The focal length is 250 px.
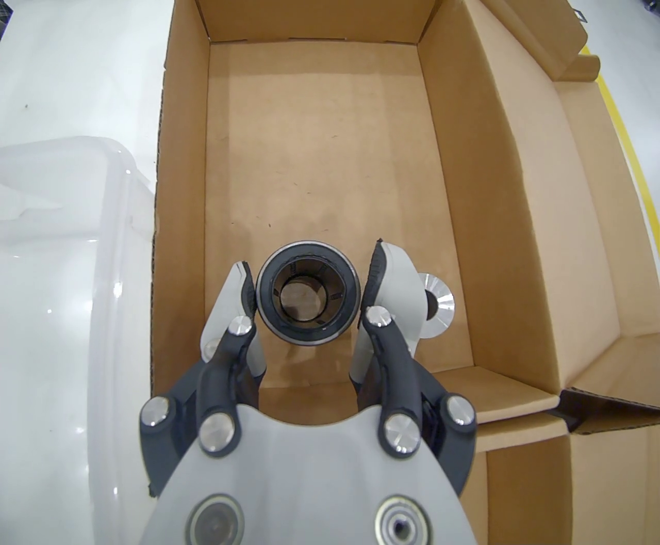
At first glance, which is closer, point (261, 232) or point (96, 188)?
point (96, 188)

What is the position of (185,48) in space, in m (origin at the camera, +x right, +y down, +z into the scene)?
(-0.098, -0.155, 0.167)

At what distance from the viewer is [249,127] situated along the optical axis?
0.208 m

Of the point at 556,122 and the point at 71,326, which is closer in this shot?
the point at 71,326

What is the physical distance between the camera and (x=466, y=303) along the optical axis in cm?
19.2

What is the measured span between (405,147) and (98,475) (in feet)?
0.892

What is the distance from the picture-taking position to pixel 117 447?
3.33 inches

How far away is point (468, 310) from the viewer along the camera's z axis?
0.190 metres

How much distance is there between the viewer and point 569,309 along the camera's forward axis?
0.141 meters

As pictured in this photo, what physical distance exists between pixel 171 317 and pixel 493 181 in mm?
220

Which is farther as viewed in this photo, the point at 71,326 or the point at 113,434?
the point at 71,326

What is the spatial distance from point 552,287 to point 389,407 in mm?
140

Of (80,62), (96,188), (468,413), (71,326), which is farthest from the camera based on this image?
(80,62)

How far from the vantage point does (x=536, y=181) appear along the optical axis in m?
0.149

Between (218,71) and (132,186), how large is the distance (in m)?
0.180

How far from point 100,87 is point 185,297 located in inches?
9.00

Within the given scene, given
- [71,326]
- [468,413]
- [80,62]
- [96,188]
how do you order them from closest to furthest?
[468,413] < [96,188] < [71,326] < [80,62]

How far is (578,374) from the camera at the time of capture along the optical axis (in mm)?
132

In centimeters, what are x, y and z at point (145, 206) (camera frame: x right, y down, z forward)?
(-8.8, -2.8, 12.1)

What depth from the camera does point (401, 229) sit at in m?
0.201

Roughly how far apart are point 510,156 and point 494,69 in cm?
6.8

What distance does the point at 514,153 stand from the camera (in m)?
0.147

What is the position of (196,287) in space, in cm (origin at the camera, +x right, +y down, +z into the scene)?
(-8.6, 1.7, 16.7)
